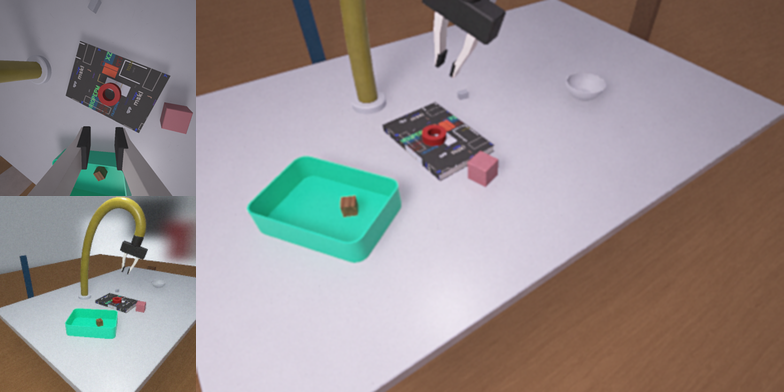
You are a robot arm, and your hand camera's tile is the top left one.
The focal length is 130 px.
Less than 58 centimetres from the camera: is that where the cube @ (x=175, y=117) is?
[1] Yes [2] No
[1]
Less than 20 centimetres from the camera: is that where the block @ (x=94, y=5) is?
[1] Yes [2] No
[2]
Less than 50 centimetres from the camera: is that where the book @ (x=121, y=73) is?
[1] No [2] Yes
[2]
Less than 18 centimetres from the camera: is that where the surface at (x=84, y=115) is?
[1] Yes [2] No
[2]
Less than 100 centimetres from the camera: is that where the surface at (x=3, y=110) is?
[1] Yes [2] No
[1]
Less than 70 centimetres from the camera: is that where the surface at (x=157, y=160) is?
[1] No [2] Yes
[2]
